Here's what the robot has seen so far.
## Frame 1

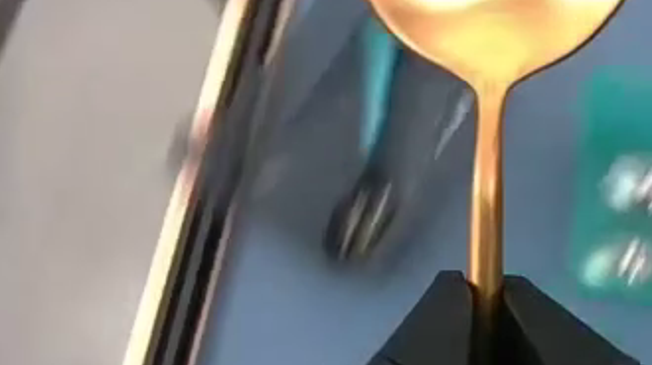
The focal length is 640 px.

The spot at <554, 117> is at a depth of 41.5 cm.
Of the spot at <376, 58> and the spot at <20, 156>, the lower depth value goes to the spot at <376, 58>.
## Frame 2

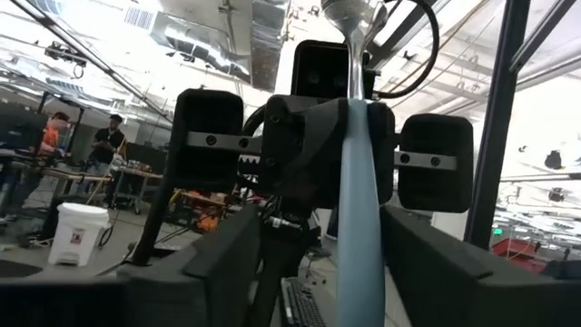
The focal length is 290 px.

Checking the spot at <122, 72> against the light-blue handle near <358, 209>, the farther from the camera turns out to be the spot at <122, 72>.
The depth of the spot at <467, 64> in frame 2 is 304.8 cm.
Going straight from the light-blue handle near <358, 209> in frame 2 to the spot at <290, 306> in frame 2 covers 104.1 cm.
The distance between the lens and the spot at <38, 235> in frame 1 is 147.7 cm.
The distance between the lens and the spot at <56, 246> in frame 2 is 314.8 cm.
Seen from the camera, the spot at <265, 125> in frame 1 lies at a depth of 45.3 cm.
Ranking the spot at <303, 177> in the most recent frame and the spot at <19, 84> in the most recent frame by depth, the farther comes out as the spot at <19, 84> in the most recent frame.
